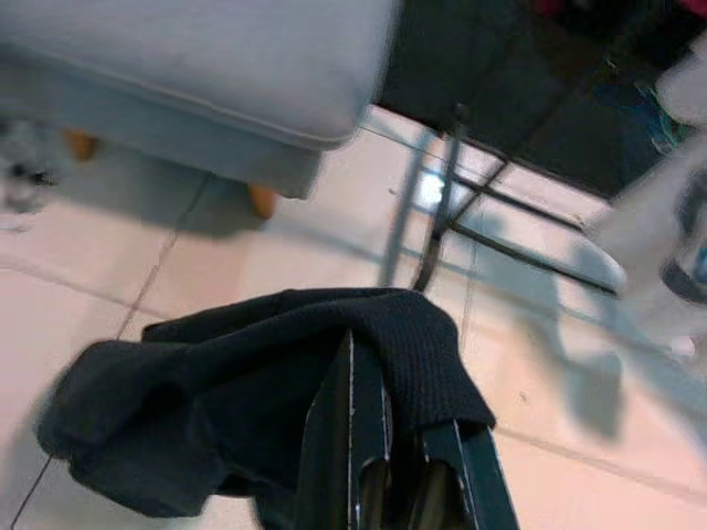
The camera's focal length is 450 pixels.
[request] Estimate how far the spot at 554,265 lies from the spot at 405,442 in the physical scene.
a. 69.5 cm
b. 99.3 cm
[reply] b. 99.3 cm
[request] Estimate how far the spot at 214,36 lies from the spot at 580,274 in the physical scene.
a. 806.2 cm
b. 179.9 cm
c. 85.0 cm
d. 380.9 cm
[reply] c. 85.0 cm
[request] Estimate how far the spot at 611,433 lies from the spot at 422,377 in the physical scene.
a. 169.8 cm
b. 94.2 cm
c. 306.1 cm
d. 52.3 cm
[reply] b. 94.2 cm
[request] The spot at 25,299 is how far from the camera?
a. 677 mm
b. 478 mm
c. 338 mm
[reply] a. 677 mm
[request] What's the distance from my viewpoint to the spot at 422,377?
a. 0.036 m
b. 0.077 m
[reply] b. 0.077 m
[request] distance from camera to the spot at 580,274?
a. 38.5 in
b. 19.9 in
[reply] a. 38.5 in
